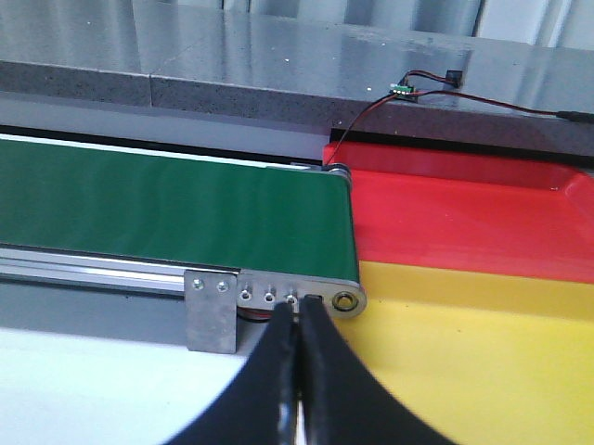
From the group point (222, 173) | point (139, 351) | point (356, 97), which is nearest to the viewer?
point (139, 351)

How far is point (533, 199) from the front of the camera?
0.559 meters

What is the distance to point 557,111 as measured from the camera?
1.813 feet

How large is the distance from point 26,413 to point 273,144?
1.331ft

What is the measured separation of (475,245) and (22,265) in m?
0.391

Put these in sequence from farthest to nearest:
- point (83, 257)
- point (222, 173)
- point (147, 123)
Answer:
1. point (147, 123)
2. point (222, 173)
3. point (83, 257)

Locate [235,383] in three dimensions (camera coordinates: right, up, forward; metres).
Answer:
(-0.010, -0.029, 0.078)

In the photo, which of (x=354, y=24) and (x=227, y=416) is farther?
(x=354, y=24)

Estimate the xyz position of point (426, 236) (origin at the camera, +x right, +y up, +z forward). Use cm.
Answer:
(13.5, -2.5, 46.5)

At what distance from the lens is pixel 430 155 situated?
22.54 inches

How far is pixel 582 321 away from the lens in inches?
14.74

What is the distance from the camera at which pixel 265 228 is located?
13.00 inches

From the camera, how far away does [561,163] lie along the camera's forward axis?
57.8 cm

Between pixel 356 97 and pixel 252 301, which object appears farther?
pixel 356 97

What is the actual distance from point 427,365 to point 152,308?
0.206m

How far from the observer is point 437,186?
56.7 centimetres

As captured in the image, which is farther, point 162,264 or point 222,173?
point 222,173

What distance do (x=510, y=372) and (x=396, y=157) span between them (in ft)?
1.029

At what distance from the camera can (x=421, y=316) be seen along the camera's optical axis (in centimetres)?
36.2

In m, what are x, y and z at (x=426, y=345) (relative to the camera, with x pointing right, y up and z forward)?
(0.097, -0.098, 0.337)

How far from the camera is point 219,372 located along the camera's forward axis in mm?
306

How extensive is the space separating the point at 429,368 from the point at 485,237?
20.4cm

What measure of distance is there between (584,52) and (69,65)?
100.5 cm
